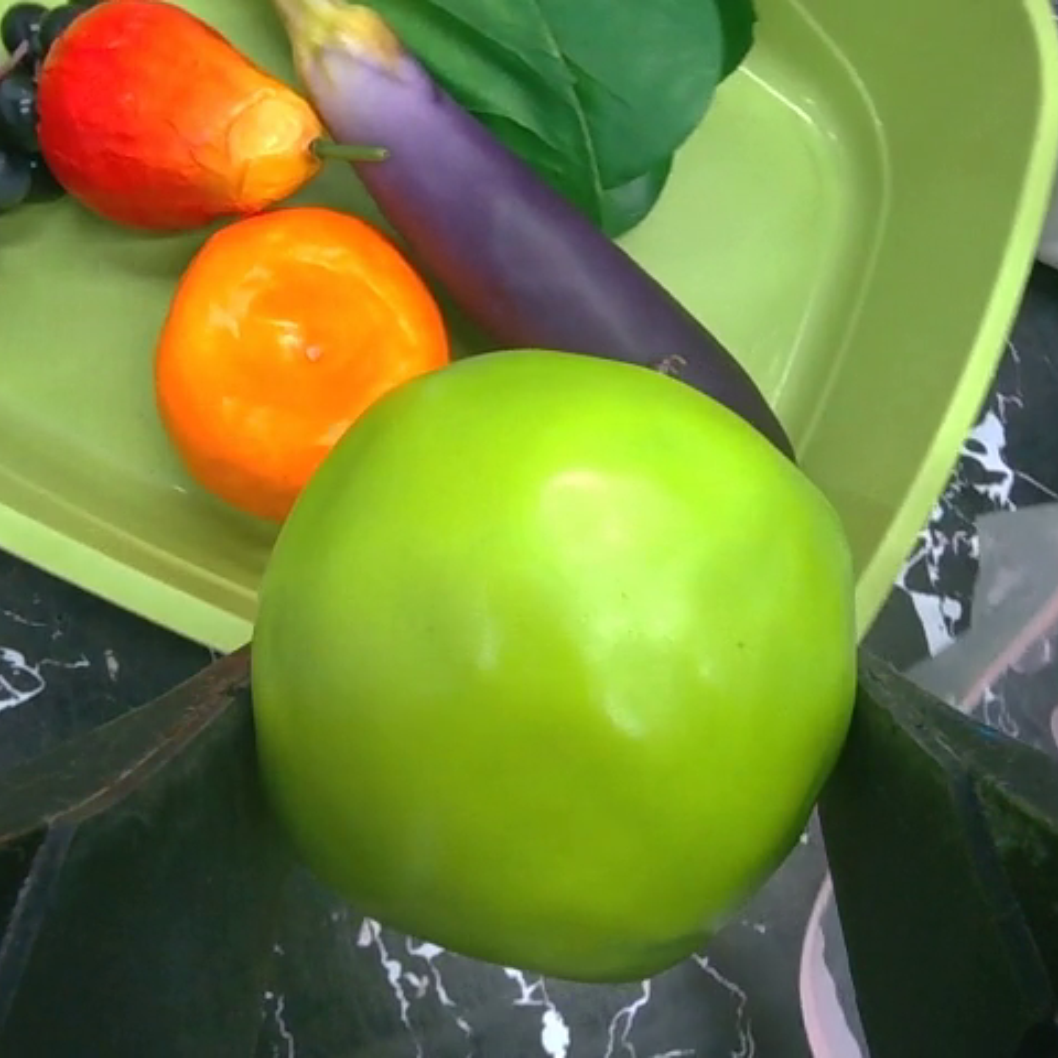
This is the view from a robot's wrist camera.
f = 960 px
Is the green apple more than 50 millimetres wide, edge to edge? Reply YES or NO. YES.
